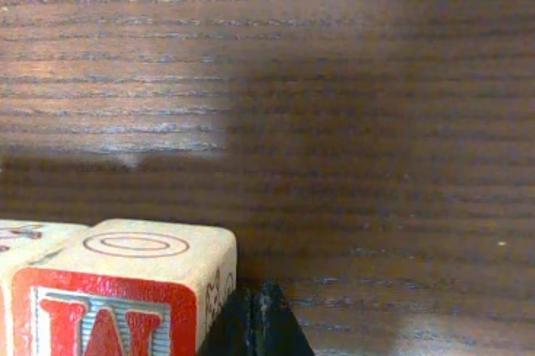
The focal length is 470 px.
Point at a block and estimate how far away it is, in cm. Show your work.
Pixel: (118, 302)
Edge pixels: (13, 318), (213, 318)
Size in the image = 213 - 13 = 200 px
Real size: about 3.3 cm
Depth = focal length * real size / size in the image = 470 * 3.3 / 200 = 7.8 cm
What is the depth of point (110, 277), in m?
0.07
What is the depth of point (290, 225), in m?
0.10
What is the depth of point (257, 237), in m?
0.10
